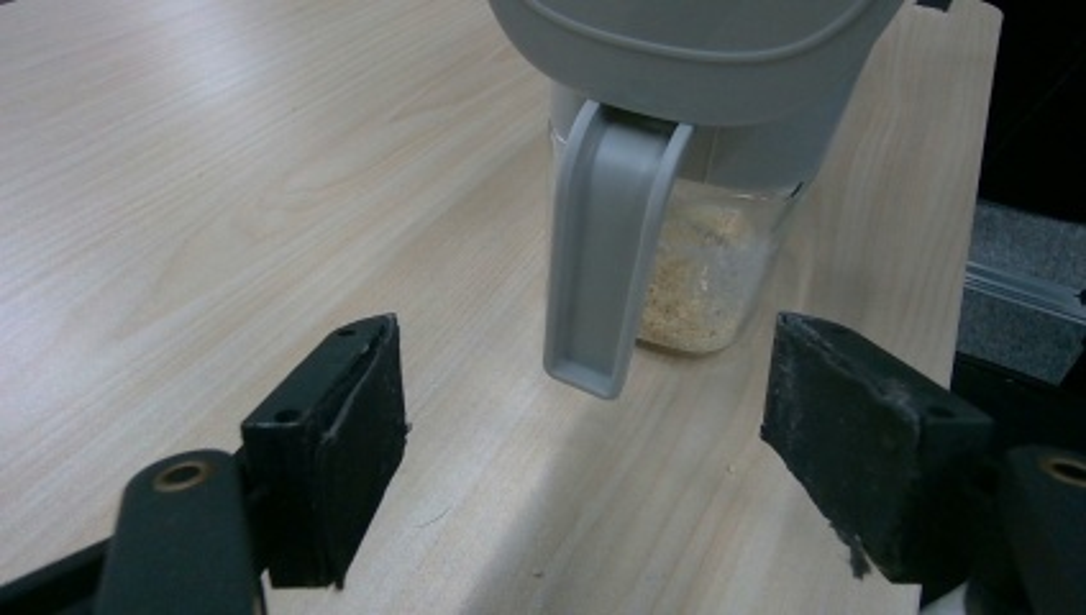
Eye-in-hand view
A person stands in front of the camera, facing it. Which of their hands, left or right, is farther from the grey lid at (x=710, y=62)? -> right
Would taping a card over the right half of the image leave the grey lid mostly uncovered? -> no
